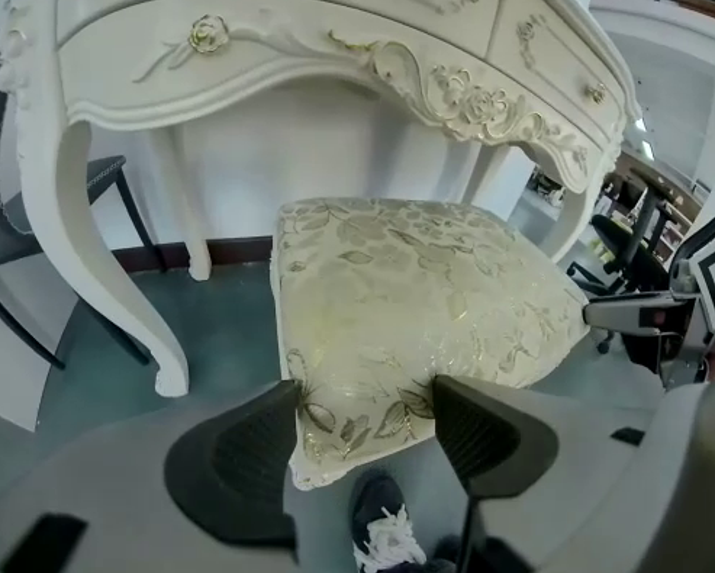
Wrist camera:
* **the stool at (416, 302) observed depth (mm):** 121
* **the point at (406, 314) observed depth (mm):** 117
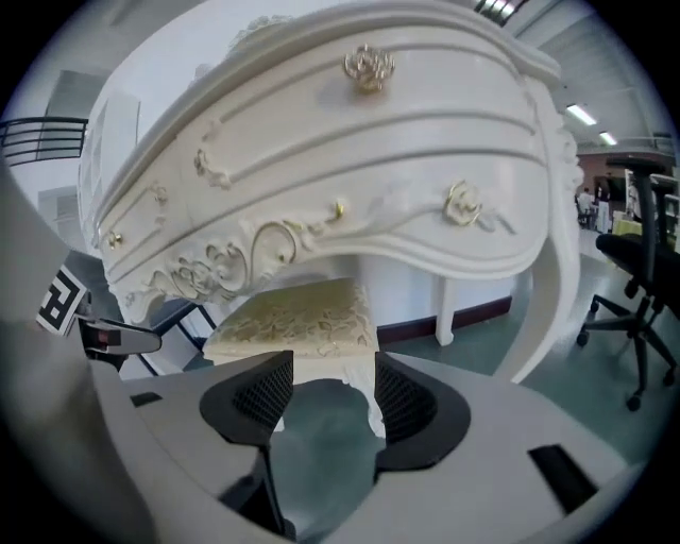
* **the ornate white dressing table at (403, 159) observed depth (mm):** 87
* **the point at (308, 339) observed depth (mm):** 232
